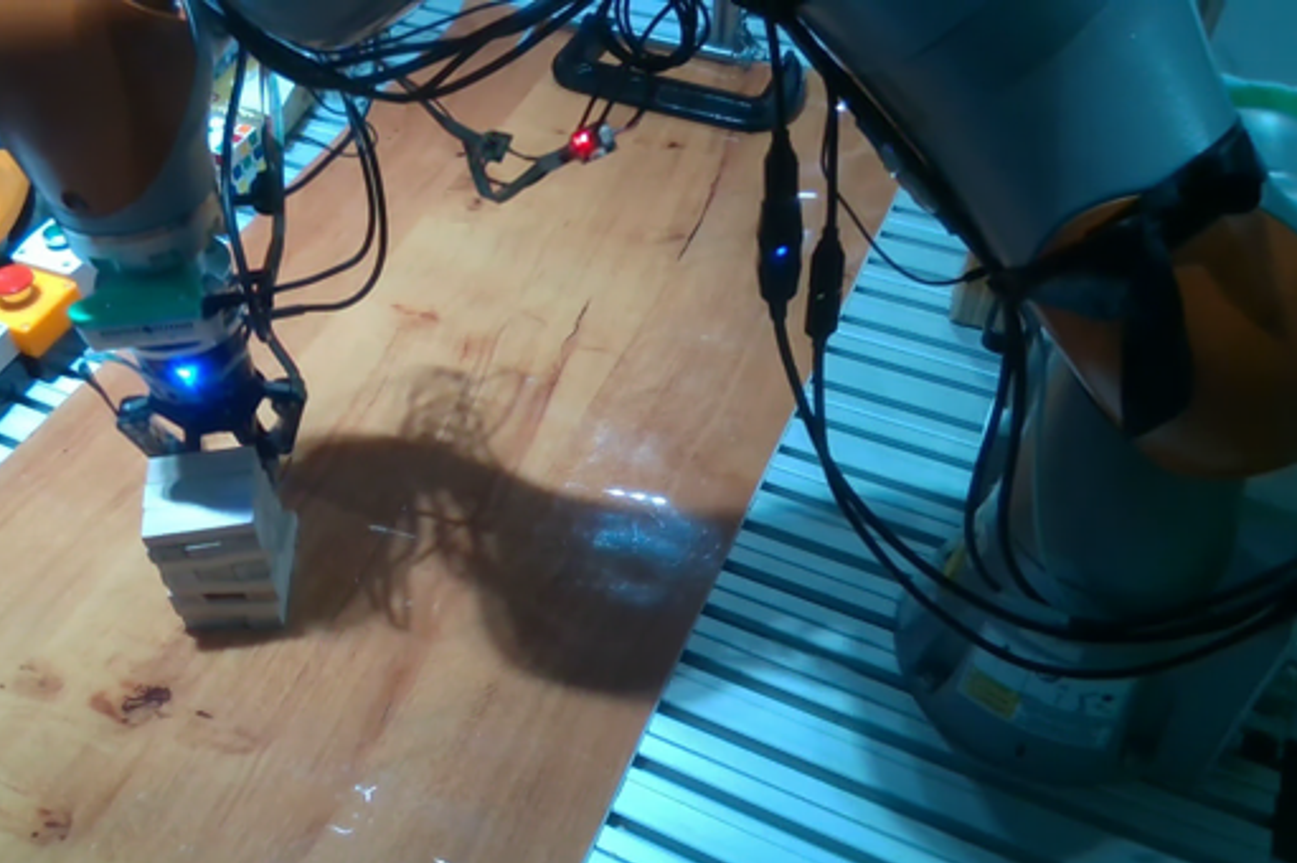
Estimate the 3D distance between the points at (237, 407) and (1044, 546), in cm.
55.9
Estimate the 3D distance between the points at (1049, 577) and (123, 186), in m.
0.583
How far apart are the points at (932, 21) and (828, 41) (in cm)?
4.7
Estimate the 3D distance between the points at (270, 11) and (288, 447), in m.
0.404
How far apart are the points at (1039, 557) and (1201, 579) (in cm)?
8.5
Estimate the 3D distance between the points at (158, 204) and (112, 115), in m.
0.071
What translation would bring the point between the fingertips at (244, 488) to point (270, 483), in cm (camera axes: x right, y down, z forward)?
2.4, -0.4, -1.5
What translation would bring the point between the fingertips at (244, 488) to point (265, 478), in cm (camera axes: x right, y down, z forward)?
2.2, -0.9, -2.1
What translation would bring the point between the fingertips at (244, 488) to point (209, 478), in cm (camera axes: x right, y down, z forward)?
-2.1, -0.9, -2.7
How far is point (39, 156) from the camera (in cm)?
65.8
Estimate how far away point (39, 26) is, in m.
0.602
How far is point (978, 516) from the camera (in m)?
0.719
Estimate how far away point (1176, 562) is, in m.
0.650
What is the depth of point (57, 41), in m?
0.606
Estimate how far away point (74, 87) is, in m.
0.621
